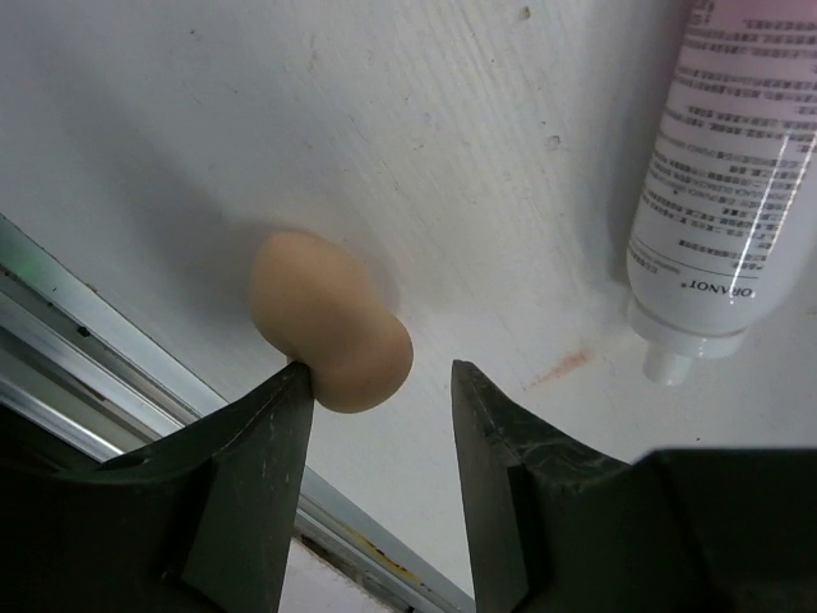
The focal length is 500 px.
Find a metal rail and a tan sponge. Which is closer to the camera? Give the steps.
Metal rail: at (77, 370), depth ≈ 16.6 cm
Tan sponge: at (329, 321), depth ≈ 12.6 cm
Depths: 12.6 < 16.6
Answer: tan sponge
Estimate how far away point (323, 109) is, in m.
0.127
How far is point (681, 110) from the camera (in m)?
0.121
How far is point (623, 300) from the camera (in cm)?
17.9
